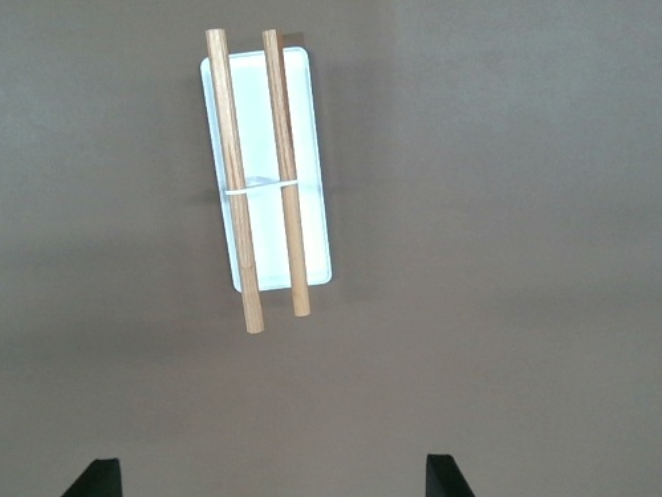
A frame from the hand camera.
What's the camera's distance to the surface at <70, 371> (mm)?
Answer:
556 mm
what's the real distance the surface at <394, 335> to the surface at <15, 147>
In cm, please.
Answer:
44 cm
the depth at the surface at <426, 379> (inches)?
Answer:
23 in
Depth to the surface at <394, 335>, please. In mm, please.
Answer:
573 mm
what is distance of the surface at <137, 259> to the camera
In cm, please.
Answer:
54 cm
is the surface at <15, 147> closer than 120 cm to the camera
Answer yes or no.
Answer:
Yes
